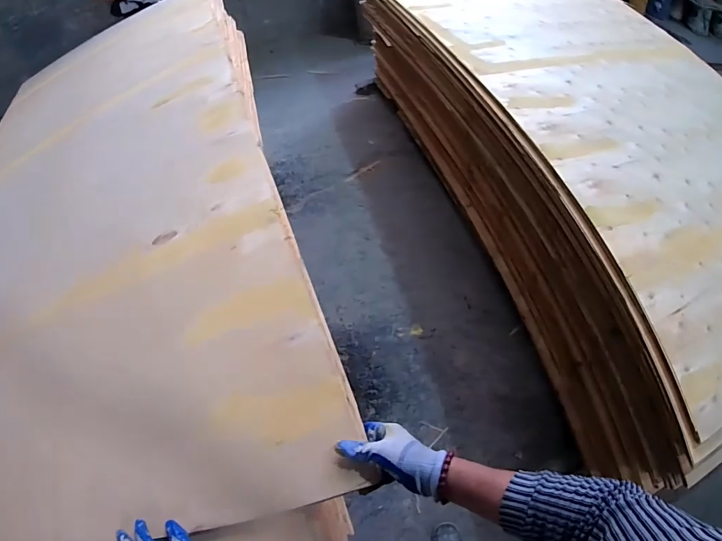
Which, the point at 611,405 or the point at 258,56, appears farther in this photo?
the point at 258,56

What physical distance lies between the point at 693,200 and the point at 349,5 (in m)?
2.66

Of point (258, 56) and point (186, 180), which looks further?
point (258, 56)

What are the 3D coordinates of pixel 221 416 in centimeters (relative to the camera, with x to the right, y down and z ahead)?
(-19.0, 20.6, 54.9)

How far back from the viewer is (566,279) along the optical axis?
1.05 meters

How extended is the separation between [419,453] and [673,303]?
689 millimetres

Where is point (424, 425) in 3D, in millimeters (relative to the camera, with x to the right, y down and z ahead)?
(226, 531, 1395)

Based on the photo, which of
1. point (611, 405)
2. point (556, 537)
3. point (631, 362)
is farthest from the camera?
point (611, 405)

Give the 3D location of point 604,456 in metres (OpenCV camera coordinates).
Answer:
(0.706, 0.525, 0.989)

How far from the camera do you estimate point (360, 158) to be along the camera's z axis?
2122 millimetres

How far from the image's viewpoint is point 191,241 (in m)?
0.75

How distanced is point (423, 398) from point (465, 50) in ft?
3.93

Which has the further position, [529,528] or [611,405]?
[611,405]

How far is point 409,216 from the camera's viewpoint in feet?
6.41

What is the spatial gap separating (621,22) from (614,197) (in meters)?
1.11

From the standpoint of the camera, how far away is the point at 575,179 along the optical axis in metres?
0.94

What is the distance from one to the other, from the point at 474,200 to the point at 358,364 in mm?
769

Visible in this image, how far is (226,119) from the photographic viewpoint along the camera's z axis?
3.059 feet

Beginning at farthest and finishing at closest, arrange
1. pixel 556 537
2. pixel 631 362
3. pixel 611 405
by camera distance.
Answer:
pixel 611 405
pixel 631 362
pixel 556 537

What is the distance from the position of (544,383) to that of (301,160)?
1.57 m

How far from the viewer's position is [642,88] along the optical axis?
1.15 metres

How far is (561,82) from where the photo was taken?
3.838 ft

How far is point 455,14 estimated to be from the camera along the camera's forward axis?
4.710ft
